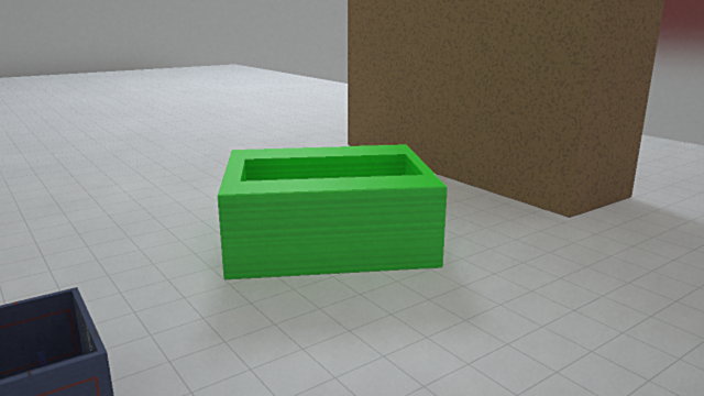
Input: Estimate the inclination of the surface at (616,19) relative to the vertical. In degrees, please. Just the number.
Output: 0
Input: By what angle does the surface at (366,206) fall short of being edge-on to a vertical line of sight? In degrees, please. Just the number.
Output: 0
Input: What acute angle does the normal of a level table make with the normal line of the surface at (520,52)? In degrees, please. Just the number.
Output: 90
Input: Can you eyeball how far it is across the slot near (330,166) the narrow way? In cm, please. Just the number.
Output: 4
